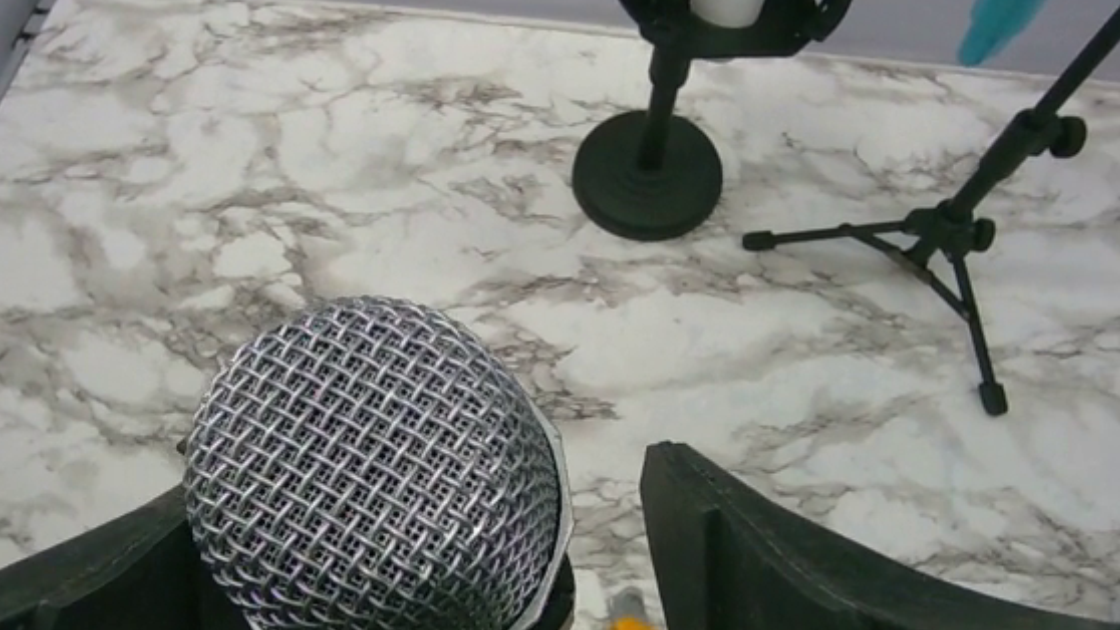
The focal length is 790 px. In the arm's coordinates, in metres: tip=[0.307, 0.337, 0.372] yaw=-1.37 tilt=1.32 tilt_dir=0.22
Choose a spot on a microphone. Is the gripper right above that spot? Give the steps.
Microphone: at (376, 478)
Where the gripper would land: (462, 465)
Gap right in the picture: about -0.007 m
Gap up in the picture: about -0.014 m
Picture right, in the arm's axes = (cos(yaw), sin(yaw)) = (cos(-1.37), sin(-1.37)) = (0.199, -0.980)
Picture up, in the arm's axes = (-sin(yaw), cos(yaw)) = (0.980, 0.199)
Move = gap right * picture right + gap up * picture up = -0.007 * (0.199, -0.980) + (-0.014) * (0.980, 0.199) = (-0.015, 0.004) m
Goal = tip + move = (0.307, 0.337) + (-0.015, 0.004) = (0.292, 0.341) m
Distance to move = sqrt((-0.015)^2 + 0.004^2) = 0.016 m
Lined up (within 0.02 m)? 0.016 < 0.02, so yes
